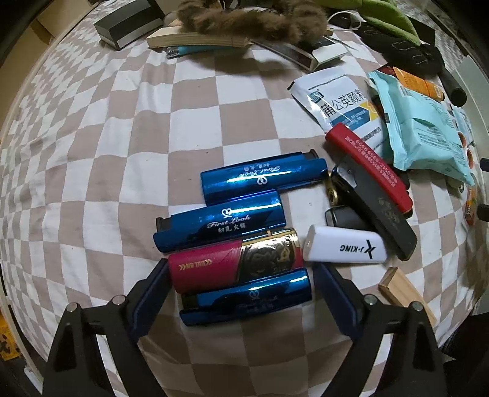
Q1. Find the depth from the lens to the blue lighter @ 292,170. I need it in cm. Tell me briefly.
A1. The blue lighter @ 292,170 is at a depth of 9.8cm.

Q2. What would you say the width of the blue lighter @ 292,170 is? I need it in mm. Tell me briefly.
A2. The blue lighter @ 292,170 measures 18mm across.

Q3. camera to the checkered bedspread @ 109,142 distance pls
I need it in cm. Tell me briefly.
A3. The checkered bedspread @ 109,142 appears at a camera distance of 11.1cm.

